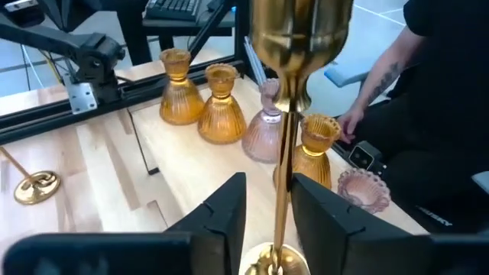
To aim the arm at the gold brass candlestick @ (299, 27), jog it 0.2 inches right and 2.4 inches up.
The amber cup @ (182, 101) lies roughly 10.5 inches from the fingertips.
